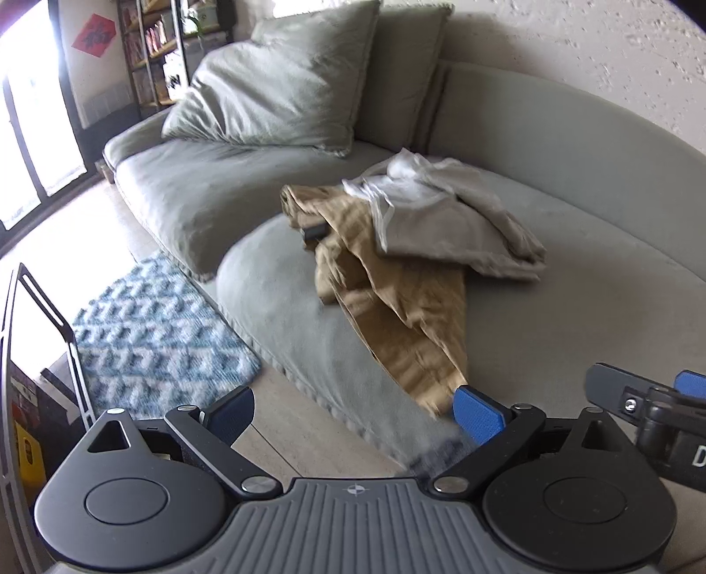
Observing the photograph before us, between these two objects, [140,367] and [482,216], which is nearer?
[482,216]

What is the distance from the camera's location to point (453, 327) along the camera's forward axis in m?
0.298

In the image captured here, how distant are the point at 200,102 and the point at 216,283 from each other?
84.8 cm

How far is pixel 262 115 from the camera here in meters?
0.793

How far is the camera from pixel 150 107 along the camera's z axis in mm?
1693

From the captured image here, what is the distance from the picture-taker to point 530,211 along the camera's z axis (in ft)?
1.717

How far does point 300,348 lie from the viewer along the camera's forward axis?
13.67 inches

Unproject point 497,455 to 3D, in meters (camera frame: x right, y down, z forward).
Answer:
(0.033, 0.034, 0.066)

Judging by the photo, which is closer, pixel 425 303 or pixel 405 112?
pixel 425 303

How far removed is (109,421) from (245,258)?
1.308 ft

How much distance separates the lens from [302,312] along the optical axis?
366mm

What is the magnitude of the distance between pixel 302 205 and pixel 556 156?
1.937ft

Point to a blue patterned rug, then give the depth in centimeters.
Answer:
(155, 336), 81.2 centimeters

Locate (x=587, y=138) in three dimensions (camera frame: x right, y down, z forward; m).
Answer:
(0.505, -0.375, 0.517)

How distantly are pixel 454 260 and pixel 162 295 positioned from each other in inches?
37.02

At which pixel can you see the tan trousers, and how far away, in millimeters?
(397, 305), 296 millimeters

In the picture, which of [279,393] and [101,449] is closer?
[101,449]

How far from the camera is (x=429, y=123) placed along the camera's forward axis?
76.1cm

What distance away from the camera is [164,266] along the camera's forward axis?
1.028 m
